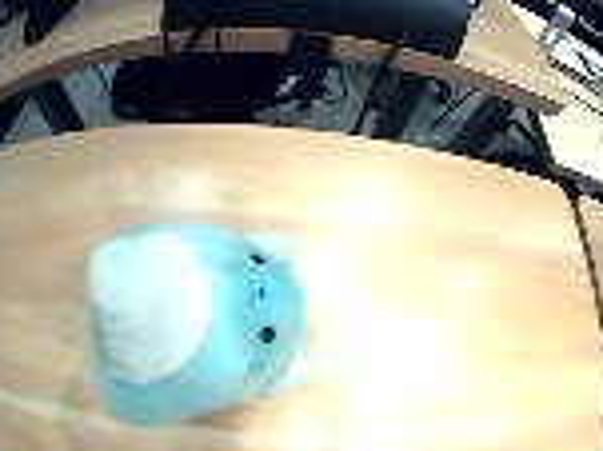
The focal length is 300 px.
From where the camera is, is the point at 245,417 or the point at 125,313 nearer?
the point at 125,313

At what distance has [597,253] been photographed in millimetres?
295

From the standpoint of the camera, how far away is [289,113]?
131.3 centimetres

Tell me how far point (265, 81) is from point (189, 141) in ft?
1.603

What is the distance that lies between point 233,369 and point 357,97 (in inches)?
57.16

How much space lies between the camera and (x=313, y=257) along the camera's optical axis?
9.52 inches

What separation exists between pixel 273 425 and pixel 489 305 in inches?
7.95

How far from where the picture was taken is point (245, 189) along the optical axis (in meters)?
0.272

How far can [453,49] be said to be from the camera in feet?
0.862

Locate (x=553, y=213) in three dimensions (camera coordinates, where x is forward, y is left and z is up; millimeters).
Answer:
(269, -285, 27)

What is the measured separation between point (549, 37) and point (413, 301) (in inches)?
28.11

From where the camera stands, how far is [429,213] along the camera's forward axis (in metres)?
0.263

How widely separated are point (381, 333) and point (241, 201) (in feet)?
0.521

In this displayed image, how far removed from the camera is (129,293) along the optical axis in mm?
124

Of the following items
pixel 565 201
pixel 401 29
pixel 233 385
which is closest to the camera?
pixel 233 385

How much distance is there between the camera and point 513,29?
35.6 cm

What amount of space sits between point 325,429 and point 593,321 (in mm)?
297

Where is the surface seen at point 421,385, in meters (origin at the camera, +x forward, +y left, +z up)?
(0.191, -0.084, -0.119)

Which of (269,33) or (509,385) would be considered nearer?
(509,385)

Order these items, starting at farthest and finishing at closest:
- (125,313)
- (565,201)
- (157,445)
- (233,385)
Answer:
(565,201) → (157,445) → (233,385) → (125,313)

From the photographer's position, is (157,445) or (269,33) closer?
(157,445)

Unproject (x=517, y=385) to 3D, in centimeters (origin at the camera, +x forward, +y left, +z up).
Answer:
(18.3, -17.5, -13.3)

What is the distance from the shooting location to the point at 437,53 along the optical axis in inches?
10.66
